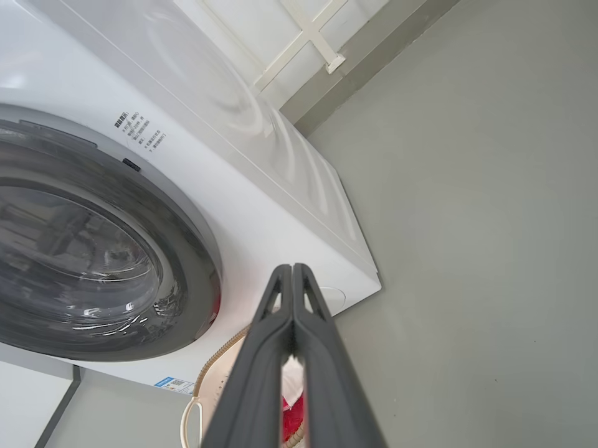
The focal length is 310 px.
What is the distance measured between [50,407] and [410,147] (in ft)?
5.972

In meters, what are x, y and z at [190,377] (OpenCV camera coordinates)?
(-0.260, 0.368, 0.714)

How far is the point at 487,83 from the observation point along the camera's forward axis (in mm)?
674

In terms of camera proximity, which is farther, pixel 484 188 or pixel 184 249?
pixel 484 188

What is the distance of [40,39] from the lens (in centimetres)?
26.7

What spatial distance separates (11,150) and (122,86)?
0.426 feet

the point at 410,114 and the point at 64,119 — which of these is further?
the point at 410,114

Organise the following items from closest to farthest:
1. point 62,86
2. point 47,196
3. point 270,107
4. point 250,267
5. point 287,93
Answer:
point 62,86
point 47,196
point 250,267
point 270,107
point 287,93

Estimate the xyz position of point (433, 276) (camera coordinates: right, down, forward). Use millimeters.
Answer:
(228, 90, 532)

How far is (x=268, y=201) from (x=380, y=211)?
0.363 metres

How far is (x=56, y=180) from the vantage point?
32.8 centimetres

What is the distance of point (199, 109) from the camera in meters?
0.404

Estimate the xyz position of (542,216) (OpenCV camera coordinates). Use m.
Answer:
(0.358, -0.011, 0.460)

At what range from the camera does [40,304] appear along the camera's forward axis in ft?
1.694

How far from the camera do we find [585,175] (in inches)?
17.55

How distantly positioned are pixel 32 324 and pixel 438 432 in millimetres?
677

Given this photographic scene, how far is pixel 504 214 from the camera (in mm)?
502

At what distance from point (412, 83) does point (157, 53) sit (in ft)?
2.360

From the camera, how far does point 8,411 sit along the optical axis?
1195 mm

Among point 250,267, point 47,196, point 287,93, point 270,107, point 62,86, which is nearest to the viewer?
point 62,86

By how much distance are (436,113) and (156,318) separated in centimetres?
75.5

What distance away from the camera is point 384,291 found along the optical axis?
586mm

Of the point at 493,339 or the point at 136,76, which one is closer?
the point at 136,76
